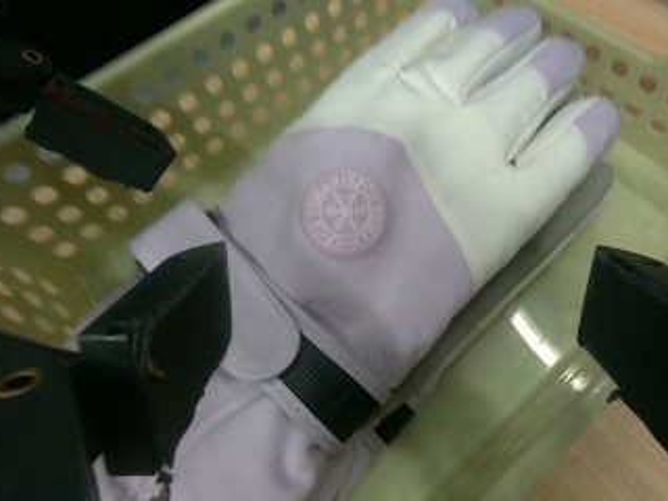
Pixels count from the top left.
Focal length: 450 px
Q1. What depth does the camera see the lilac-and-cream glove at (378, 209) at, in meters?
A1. 0.153 meters

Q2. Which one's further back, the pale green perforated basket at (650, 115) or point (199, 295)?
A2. The pale green perforated basket at (650, 115)

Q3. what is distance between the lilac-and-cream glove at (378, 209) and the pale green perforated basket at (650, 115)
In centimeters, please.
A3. 15.3 centimeters

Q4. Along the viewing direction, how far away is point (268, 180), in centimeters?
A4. 16.4 centimeters

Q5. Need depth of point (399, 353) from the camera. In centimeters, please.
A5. 14.1 centimeters

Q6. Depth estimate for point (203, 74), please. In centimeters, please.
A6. 21.5 centimeters

